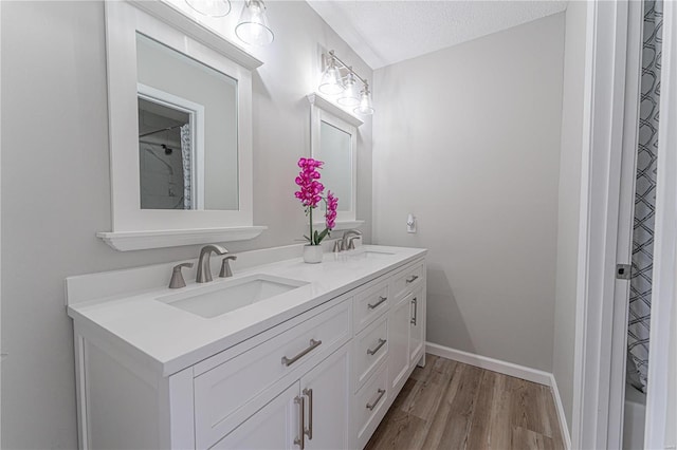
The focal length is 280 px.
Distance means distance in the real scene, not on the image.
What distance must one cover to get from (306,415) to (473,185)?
5.98 ft

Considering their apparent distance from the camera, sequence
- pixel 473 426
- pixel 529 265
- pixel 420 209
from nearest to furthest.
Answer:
1. pixel 473 426
2. pixel 529 265
3. pixel 420 209

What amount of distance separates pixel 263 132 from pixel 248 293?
784mm

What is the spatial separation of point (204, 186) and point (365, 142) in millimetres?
1543

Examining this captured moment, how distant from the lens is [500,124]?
192 centimetres

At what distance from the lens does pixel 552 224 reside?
177 centimetres

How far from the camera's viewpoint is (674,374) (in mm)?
505

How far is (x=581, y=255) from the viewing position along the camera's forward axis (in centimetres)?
109

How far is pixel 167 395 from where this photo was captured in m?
0.52

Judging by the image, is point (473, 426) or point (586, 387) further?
point (473, 426)

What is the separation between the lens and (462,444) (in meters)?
1.36

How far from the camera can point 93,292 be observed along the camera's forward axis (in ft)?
2.68

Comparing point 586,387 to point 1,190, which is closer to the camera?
point 1,190

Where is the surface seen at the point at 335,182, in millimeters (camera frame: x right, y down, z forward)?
(-19, -303, 1944)

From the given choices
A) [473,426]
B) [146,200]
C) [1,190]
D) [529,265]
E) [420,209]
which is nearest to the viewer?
[1,190]

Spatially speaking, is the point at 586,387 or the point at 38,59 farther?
the point at 586,387

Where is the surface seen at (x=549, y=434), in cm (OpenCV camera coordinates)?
(109, 108, 142)

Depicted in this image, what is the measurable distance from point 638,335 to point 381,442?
3.85 feet

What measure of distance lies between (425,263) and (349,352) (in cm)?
113

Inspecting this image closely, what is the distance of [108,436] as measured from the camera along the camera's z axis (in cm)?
72

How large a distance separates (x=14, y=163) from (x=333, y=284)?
95cm

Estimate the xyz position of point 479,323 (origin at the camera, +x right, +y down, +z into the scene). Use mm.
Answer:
(1045, 732, 2037)

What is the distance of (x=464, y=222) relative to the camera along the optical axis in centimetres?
206
